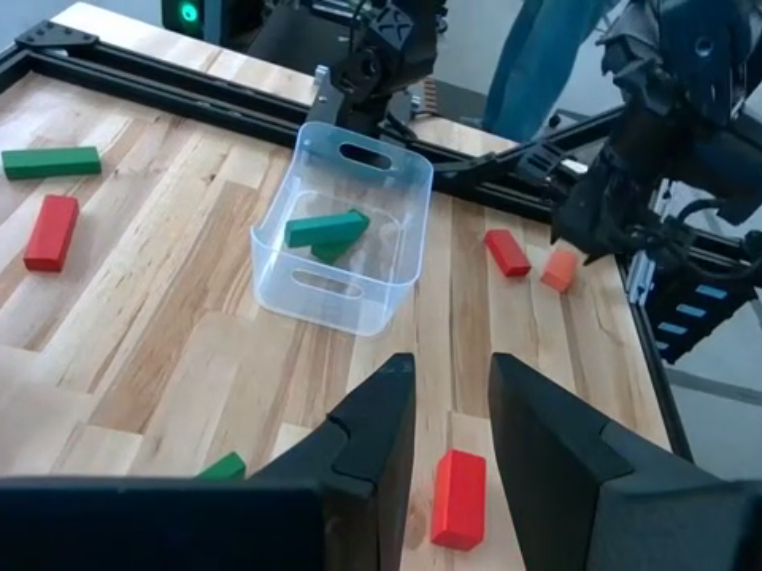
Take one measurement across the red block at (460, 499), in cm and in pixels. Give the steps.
True size ≈ 3.5 cm
Edges: (435, 498), (484, 500)
Apparent size = √((484 - 435)² + (500 - 498)²) = 49 px
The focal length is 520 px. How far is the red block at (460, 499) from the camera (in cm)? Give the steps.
Depth = focal length × true size / apparent size = 520 × 3.5 / 49 = 37.1 cm
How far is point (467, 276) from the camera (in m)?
0.557
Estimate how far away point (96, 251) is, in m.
0.435
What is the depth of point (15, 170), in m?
0.454
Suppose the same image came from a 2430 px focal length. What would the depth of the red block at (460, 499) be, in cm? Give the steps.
Depth = focal length × true size / apparent size = 2430 × 3.5 / 49 = 173.6 cm
